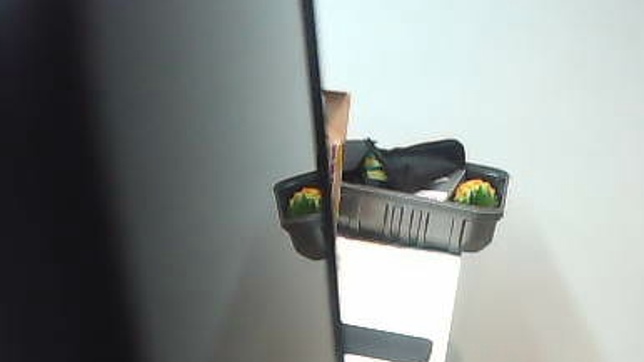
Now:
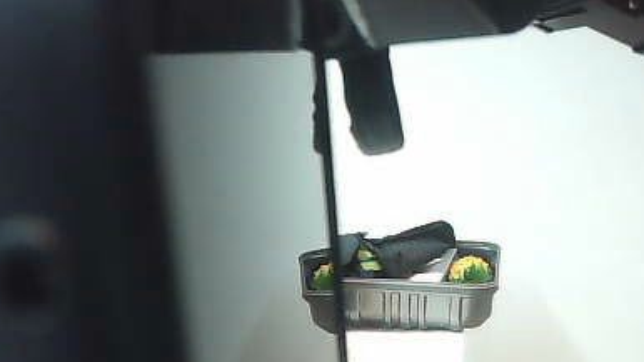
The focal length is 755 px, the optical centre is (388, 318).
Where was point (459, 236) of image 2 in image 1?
[469, 158]
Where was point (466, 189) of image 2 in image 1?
[483, 111]
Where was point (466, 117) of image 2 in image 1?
[494, 34]
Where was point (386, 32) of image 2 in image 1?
moved
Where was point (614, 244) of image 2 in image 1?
[624, 189]
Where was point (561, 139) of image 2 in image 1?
[588, 71]
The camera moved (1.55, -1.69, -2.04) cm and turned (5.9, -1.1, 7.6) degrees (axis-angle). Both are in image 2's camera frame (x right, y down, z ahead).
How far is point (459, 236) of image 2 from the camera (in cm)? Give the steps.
Match in image 1: (469, 158)
Lens distortion: small
Without the rotation = (469, 158) rotated by (-5.9, 1.1, -7.6) degrees = (466, 227)
Disparity in y = 227 − 236 = -9 px, too small to triangulate
Depth by eye ≈ 216.4 cm
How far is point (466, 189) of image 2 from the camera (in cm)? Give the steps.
Match in image 1: (483, 111)
Lens distortion: small
Without the rotation = (483, 111) rotated by (-5.9, 1.1, -7.6) degrees = (473, 181)
Disparity in y = 181 − 189 = -8 px, too small to triangulate
Depth by eye ≈ 211.2 cm
